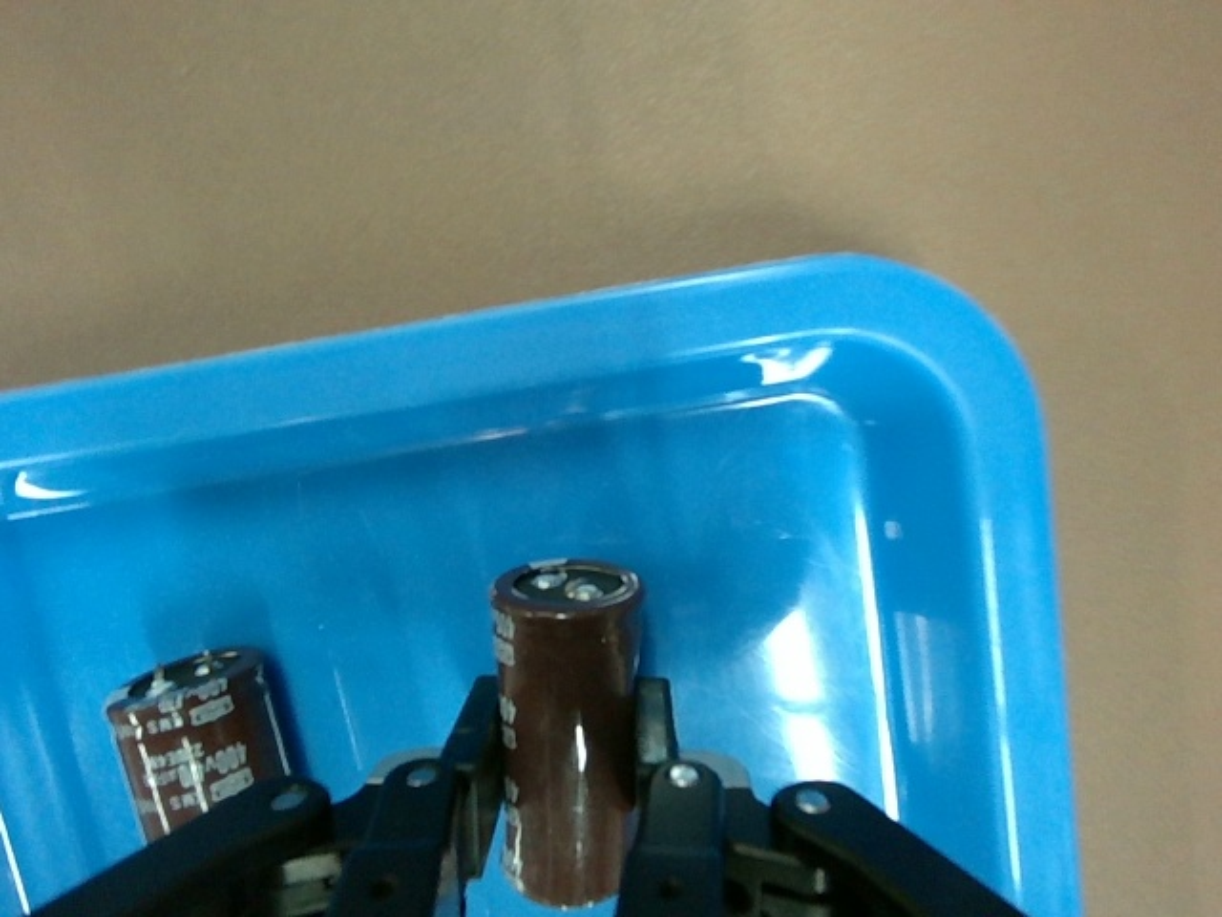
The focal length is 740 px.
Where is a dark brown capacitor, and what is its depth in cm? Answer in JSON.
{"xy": [566, 736], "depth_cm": 13.2}
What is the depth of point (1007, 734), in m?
0.134
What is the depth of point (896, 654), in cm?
16.1
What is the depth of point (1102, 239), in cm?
15.1
